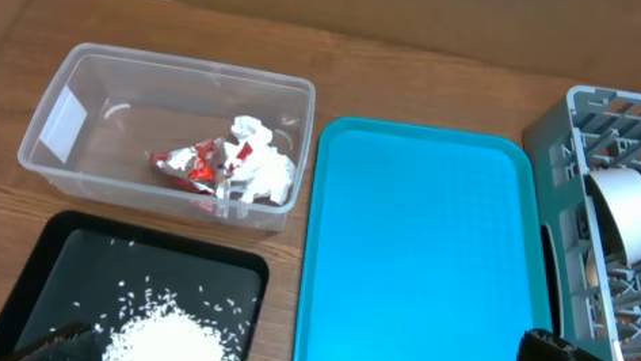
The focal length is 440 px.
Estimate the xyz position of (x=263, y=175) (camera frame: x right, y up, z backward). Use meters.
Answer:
(-0.072, 0.006, -0.558)

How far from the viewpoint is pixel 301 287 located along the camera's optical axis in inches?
20.71

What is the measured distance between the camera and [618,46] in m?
0.666

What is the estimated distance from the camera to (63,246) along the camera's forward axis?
52.1 cm

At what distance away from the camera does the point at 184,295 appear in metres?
0.513

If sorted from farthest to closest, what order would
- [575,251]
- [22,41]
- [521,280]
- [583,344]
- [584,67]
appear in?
1. [584,67]
2. [22,41]
3. [521,280]
4. [575,251]
5. [583,344]

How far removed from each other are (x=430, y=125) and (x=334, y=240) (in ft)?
0.788

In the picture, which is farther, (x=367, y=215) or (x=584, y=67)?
(x=584, y=67)

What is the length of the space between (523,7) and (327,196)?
0.391 m

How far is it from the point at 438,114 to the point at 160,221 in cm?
43.1

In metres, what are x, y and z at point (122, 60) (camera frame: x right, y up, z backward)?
(-0.254, 0.153, -0.558)

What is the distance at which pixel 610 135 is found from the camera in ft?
2.077

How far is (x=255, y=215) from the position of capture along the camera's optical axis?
0.498 metres

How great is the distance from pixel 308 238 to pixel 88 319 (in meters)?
0.271

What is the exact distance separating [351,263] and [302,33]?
0.395 meters

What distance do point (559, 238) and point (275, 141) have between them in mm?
390

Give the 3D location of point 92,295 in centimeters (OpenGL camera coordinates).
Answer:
(-26.6, -13.4, -50.2)

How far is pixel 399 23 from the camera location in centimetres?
70.4

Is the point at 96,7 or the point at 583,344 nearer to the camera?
the point at 583,344

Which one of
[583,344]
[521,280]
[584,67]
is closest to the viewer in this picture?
[583,344]

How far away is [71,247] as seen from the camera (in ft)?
1.718

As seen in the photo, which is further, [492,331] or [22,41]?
[22,41]

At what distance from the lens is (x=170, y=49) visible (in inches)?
27.07
